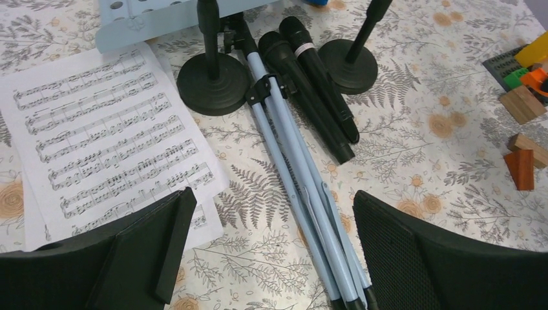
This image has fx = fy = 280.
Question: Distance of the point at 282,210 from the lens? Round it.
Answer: It's 37 cm away.

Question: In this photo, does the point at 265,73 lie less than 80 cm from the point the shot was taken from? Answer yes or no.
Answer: Yes

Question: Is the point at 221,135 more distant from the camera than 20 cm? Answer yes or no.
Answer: Yes

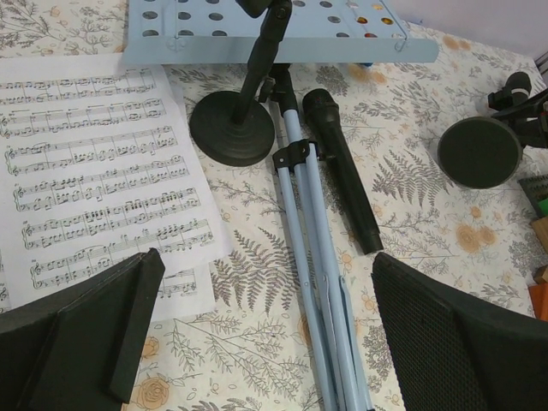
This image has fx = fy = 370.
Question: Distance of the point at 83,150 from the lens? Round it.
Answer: It's 40 cm away.

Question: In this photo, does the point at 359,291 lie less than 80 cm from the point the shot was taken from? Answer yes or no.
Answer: Yes

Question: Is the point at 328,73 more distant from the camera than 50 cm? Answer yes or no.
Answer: Yes

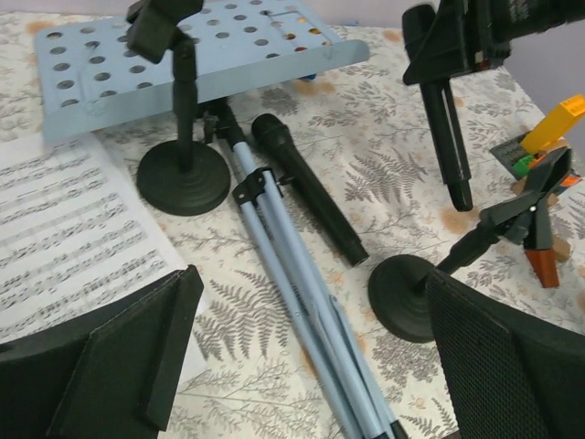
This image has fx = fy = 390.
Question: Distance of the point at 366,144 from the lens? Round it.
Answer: It's 60 cm away.

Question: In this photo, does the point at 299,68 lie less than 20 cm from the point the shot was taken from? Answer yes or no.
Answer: No

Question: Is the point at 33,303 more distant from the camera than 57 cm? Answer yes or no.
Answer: No

